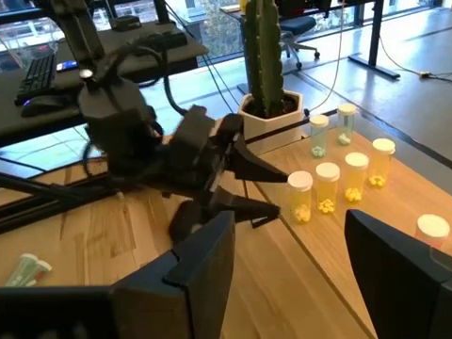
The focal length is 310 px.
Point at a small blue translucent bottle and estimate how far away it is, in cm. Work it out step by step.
Position in the image: (319, 121)
Opposite edges: (319, 115), (319, 157)
Apparent size = 157 - 115 = 42 px
Actual size ≈ 6.4 cm
Distance = focal length × actual size / apparent size = 310 × 6.4 / 42 = 47.2 cm
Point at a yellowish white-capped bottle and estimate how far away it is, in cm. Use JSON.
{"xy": [384, 146], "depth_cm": 37.2}
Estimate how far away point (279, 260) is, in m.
0.498
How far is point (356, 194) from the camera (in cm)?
37.9
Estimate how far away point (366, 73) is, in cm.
305.1
